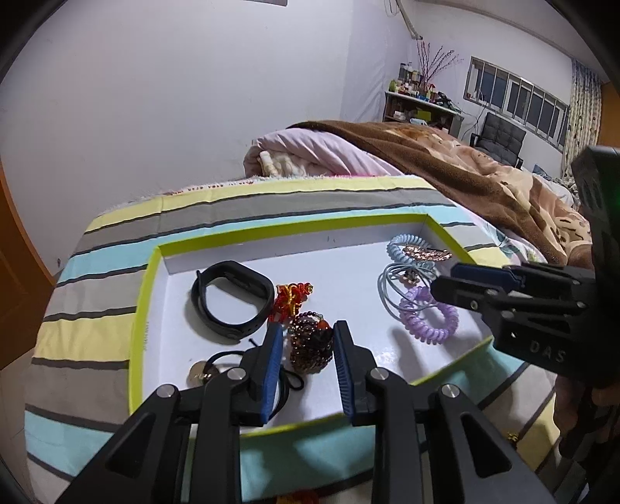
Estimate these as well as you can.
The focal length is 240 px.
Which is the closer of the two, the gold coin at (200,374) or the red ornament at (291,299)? the gold coin
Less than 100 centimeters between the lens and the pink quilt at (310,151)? yep
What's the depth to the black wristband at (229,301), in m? 0.179 meters
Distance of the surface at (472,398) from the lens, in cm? 12.6 centimeters
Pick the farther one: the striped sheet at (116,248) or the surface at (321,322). the striped sheet at (116,248)
